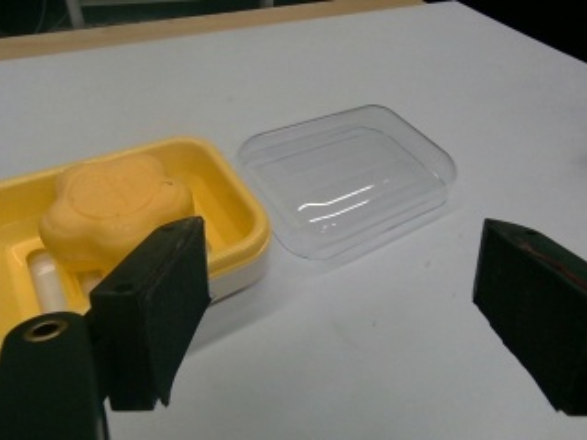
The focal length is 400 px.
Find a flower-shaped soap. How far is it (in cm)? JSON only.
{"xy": [120, 197], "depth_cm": 17.4}
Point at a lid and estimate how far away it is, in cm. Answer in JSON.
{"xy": [347, 173], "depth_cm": 27.5}
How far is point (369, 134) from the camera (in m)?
0.311
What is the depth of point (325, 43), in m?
0.417
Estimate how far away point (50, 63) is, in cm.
32.6
